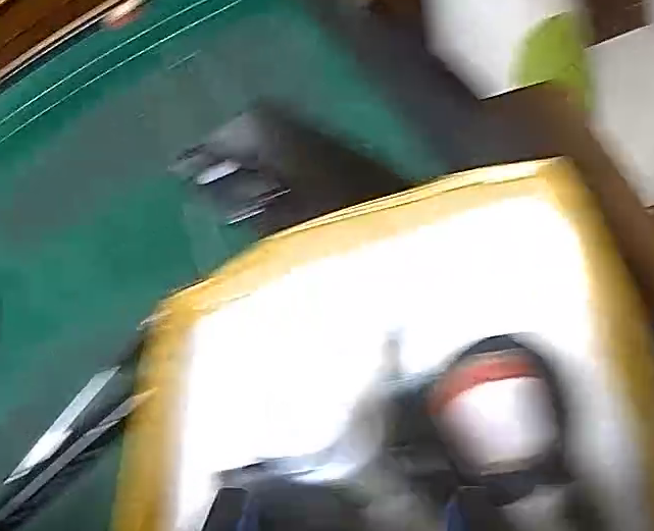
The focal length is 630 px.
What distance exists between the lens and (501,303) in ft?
0.776

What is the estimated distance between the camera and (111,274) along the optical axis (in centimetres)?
37.4

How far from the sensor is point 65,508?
0.279m

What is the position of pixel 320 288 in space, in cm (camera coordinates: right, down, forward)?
(-0.3, 1.0, 27.5)

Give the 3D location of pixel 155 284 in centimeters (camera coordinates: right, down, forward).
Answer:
(-9.9, 1.0, 35.3)

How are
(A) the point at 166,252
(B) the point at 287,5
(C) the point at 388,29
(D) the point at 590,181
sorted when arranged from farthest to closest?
(D) the point at 590,181 → (B) the point at 287,5 → (C) the point at 388,29 → (A) the point at 166,252

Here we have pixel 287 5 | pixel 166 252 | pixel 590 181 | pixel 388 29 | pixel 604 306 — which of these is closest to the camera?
pixel 604 306

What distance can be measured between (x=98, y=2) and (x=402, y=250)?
4.035ft

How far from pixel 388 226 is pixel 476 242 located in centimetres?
3.7

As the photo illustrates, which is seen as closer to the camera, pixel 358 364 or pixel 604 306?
pixel 604 306

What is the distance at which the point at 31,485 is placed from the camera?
0.293 metres

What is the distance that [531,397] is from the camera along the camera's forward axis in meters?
0.213

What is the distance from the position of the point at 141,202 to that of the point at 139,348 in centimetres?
12.2

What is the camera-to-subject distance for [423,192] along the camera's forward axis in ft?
0.817

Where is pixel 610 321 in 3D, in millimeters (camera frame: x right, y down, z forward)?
(93, 17, 192)

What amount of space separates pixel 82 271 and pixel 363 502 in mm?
268

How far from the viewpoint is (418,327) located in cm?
25.2

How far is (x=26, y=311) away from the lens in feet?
1.260

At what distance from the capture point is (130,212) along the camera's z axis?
0.405 metres

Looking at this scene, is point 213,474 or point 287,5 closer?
point 213,474

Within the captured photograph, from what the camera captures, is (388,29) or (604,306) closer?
(604,306)

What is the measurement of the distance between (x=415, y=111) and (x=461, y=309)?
6.51 inches

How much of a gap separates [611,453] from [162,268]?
264 millimetres
